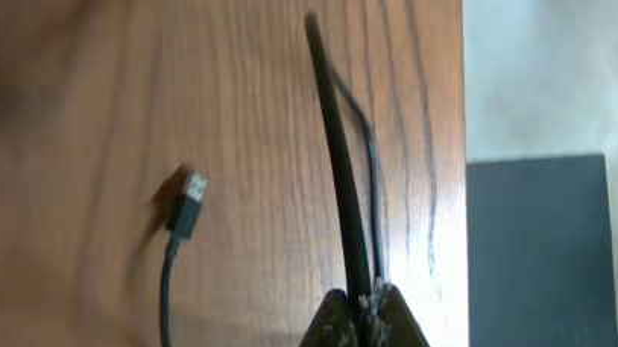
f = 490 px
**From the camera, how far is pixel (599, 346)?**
124.9cm

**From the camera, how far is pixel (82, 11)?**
26.0cm

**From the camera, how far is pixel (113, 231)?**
26.9cm

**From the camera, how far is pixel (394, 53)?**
28.3cm

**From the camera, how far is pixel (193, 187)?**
27.2cm

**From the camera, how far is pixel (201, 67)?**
26.9cm

